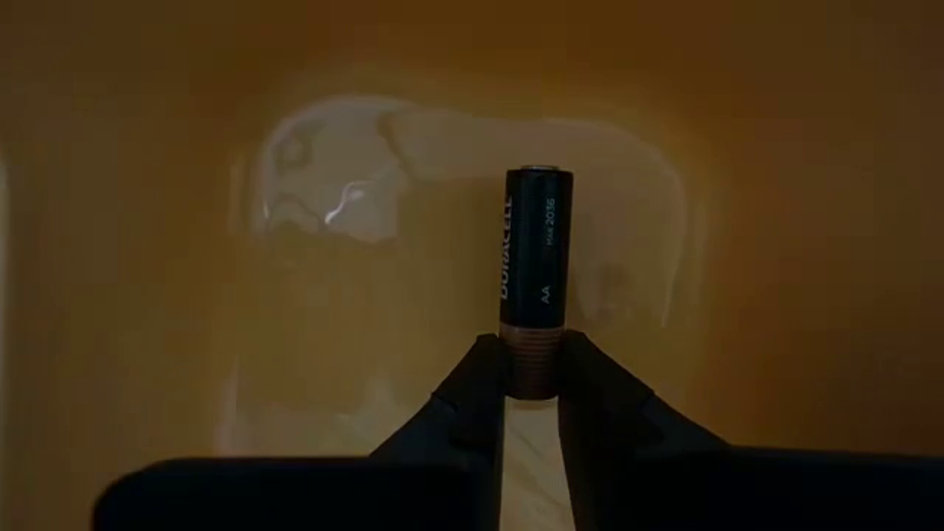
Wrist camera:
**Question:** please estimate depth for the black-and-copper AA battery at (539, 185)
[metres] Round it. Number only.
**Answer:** 0.10

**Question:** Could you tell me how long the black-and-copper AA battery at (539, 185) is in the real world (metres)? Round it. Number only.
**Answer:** 0.05

